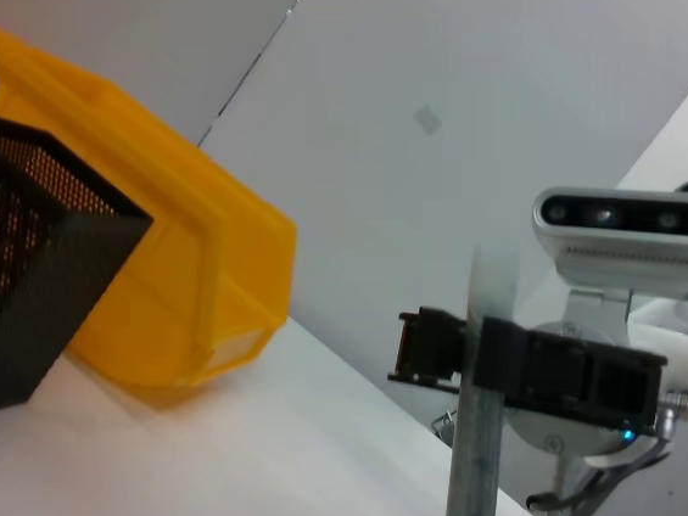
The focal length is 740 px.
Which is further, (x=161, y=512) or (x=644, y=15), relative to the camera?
(x=644, y=15)

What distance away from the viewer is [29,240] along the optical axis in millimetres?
279

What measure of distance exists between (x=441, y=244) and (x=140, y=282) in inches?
18.34

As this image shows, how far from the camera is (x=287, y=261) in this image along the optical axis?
525 mm

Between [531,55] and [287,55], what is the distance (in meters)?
0.27

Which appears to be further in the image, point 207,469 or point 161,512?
point 207,469

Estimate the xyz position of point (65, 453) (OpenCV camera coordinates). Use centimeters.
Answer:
(-12.9, 9.0, 34.4)

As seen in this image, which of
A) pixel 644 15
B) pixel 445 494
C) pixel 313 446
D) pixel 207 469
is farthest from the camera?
pixel 644 15

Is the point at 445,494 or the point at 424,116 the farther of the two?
the point at 424,116

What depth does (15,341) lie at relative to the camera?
309mm

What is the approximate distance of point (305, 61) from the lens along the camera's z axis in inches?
32.85

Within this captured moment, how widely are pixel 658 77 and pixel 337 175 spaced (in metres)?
0.35

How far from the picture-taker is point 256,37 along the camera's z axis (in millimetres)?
807

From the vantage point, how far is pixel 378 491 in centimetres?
54.4

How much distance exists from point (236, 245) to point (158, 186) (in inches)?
5.16

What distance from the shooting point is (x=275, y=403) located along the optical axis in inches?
22.20

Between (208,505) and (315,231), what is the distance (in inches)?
19.26

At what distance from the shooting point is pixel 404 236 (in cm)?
82.9

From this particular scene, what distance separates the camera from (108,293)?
0.42m

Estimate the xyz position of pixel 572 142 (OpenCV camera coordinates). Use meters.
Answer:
(0.243, -0.123, 0.796)

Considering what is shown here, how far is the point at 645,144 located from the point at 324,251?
0.36m

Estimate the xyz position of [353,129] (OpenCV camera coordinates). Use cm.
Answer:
(1.1, -14.4, 83.1)

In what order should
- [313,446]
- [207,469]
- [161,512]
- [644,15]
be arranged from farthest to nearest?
[644,15]
[313,446]
[207,469]
[161,512]
